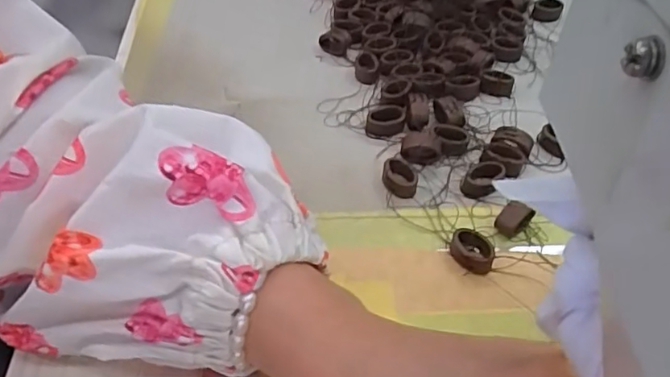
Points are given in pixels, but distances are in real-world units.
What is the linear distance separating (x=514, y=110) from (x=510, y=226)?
8.1cm

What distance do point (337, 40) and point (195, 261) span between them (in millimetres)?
216

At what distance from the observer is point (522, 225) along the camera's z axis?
0.859 feet

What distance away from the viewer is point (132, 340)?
0.670ft

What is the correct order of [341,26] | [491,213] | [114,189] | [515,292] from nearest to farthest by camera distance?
1. [114,189]
2. [515,292]
3. [491,213]
4. [341,26]

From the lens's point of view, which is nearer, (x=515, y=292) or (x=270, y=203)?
(x=270, y=203)

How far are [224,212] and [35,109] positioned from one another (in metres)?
0.090

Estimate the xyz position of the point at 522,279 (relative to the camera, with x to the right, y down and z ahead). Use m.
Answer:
(0.082, 0.040, 0.251)

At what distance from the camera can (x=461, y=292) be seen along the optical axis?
9.86 inches

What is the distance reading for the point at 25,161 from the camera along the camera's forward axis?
0.202 metres

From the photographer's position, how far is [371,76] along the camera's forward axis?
34.4 cm

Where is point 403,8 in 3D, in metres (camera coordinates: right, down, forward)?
(0.045, -0.118, 0.374)

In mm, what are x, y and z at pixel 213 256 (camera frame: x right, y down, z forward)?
(-39, 22, 186)

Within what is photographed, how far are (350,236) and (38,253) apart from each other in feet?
0.431

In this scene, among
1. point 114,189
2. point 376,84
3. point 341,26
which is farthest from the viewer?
point 341,26

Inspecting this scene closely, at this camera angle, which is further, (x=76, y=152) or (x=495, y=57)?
(x=495, y=57)

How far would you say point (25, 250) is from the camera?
0.650 ft

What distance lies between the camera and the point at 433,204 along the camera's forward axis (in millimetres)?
277

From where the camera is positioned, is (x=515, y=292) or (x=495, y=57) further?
(x=495, y=57)

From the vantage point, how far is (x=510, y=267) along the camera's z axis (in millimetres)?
253

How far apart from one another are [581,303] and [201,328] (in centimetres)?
11.8

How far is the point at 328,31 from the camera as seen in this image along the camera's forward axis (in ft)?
1.201

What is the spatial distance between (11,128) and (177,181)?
0.079m
